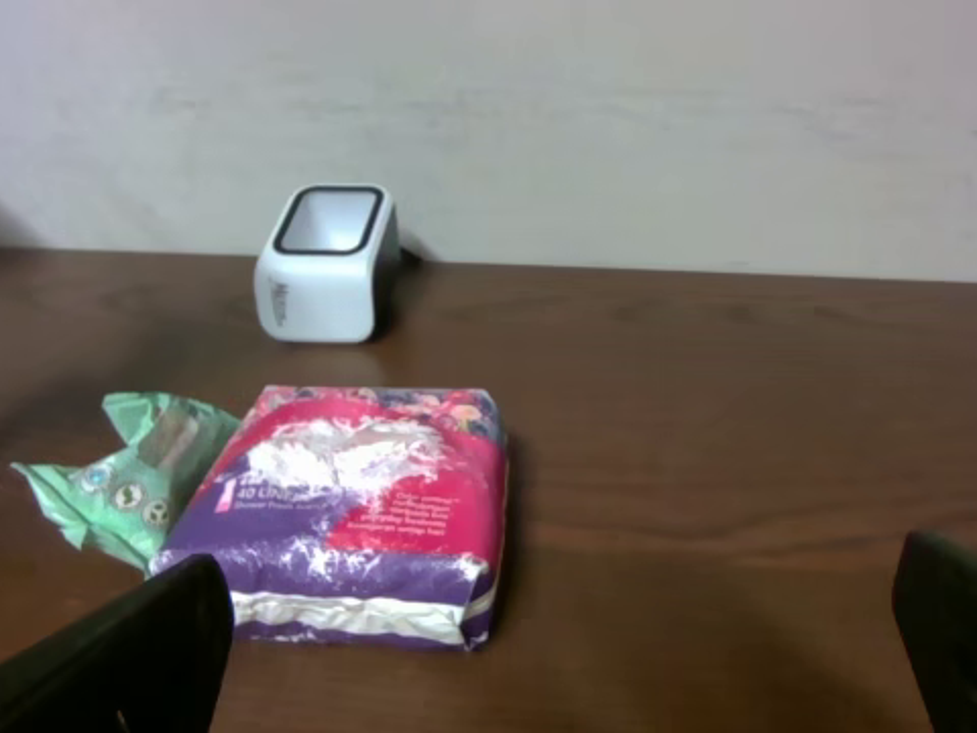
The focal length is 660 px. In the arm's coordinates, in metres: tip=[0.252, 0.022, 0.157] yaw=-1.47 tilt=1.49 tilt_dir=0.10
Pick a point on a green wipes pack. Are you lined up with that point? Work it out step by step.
Green wipes pack: pixel (112, 501)
Going straight down, the gripper lands: below the image
Error right in the image ≈ -0.194 m
Error up in the image ≈ 0.155 m
Image right, in the arm's axes = (cos(yaw), sin(yaw)) = (cos(-1.47), sin(-1.47)) = (0.101, -0.995)
Image up, in the arm's axes = (-sin(yaw), cos(yaw)) = (0.995, 0.101)
Move = error right × image right + error up × image up = -0.194 × (0.101, -0.995) + 0.155 × (0.995, 0.101) = (0.135, 0.209) m
New position = tip + move = (0.252, 0.022) + (0.135, 0.209) = (0.387, 0.231) m
Length of the move = √(0.135² + 0.209²) = 0.249 m
Lined up (within 0.02 m)? 0.249 ≥ 0.02, so no
